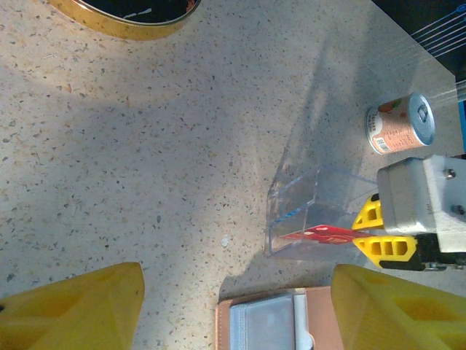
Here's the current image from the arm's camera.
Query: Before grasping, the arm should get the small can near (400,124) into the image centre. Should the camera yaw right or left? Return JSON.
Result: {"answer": "right"}
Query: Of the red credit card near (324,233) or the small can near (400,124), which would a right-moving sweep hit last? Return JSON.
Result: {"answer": "the small can"}
